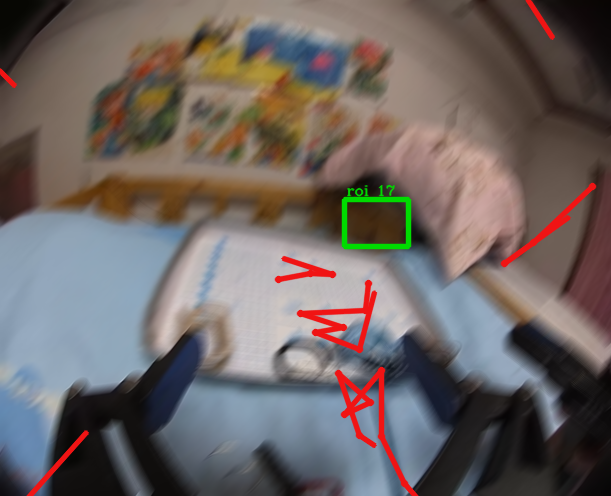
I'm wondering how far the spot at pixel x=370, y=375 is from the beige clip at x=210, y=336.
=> About 17.0 cm.
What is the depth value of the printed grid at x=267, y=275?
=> About 32.3 cm.
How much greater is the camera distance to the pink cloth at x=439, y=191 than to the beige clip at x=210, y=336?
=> About 24.9 cm.
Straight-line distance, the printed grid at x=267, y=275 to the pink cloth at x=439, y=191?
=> About 42.9 cm.
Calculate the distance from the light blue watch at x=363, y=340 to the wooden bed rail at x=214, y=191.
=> About 92.6 cm.
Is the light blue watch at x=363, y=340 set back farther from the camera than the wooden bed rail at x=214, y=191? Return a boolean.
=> False
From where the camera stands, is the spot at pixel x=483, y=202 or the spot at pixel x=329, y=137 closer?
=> The spot at pixel x=483, y=202.
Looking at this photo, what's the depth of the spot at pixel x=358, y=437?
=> About 17.0 cm.
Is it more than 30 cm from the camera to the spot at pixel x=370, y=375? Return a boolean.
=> False
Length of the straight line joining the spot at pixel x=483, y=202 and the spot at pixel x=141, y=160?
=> About 126.0 cm.
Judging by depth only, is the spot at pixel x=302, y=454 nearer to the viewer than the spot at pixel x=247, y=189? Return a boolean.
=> True
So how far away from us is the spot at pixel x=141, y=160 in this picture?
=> About 80.3 cm.
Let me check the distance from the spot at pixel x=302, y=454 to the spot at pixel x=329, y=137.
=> About 117.3 cm.
